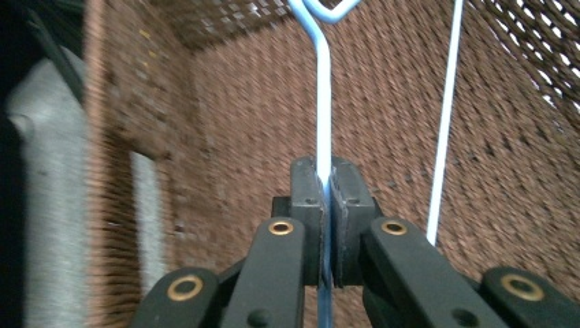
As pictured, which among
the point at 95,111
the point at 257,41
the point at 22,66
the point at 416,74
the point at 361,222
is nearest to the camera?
the point at 361,222

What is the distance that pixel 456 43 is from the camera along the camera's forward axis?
23.8 centimetres

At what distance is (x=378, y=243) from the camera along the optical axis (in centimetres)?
6.8

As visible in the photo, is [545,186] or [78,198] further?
[78,198]

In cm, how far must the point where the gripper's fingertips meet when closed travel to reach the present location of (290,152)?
12.2

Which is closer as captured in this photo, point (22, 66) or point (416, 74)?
point (416, 74)

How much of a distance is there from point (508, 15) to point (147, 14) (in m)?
0.268

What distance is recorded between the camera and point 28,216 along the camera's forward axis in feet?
3.195

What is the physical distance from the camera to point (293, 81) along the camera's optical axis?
0.254 metres

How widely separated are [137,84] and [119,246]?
0.313 ft

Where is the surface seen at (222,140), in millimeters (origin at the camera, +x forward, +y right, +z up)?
(249, -57, 20)

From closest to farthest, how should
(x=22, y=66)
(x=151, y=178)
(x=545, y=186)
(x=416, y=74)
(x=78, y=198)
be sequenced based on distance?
(x=151, y=178), (x=545, y=186), (x=416, y=74), (x=78, y=198), (x=22, y=66)

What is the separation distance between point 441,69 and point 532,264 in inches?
5.88

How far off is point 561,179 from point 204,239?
0.236m

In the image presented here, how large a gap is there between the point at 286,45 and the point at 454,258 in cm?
21.5

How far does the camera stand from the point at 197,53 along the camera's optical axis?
0.283 meters

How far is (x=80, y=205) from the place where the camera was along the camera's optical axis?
95.7 cm

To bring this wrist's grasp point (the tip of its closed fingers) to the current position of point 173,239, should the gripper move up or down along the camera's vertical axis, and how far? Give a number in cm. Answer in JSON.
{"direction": "down", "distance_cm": 3.4}

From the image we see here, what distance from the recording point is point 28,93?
1161 mm

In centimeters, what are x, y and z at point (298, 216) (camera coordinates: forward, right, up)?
(8.0, 0.2, -1.4)

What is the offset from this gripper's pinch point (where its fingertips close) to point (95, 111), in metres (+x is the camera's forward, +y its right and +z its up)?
(0.017, -0.096, 0.031)

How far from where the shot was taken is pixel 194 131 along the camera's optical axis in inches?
9.30

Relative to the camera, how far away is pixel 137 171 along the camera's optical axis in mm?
156

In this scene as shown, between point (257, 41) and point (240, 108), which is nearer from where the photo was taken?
point (240, 108)

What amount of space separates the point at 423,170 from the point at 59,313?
1090mm

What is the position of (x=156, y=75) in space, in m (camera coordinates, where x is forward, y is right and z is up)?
(0.198, -0.089, 0.059)

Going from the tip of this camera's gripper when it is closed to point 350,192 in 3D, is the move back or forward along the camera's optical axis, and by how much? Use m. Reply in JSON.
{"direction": "back", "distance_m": 0.029}
